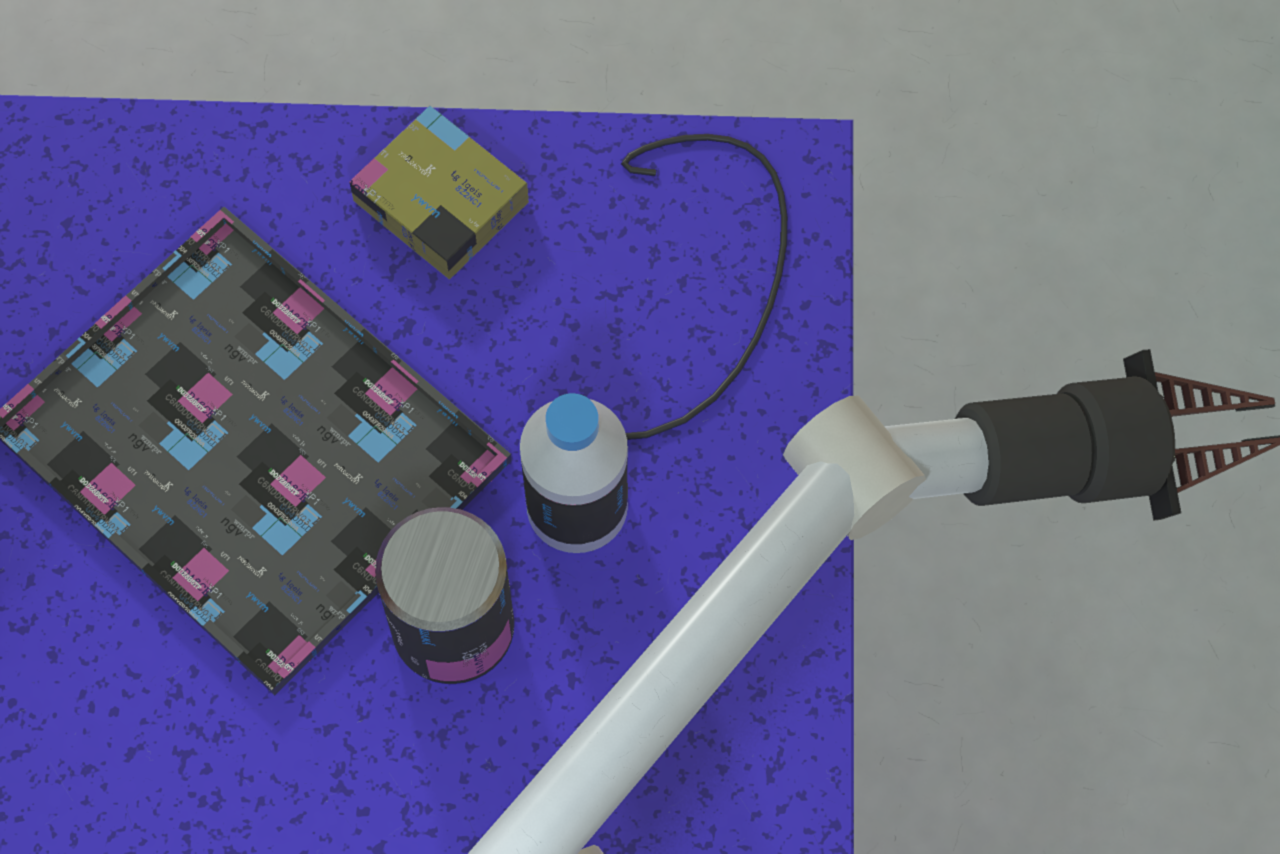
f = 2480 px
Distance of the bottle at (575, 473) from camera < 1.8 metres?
Yes.
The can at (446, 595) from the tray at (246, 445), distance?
0.22 metres.
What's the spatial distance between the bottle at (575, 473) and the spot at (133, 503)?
0.29 metres.
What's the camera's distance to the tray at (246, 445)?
1.54 metres.
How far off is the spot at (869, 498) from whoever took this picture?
1.30 metres.
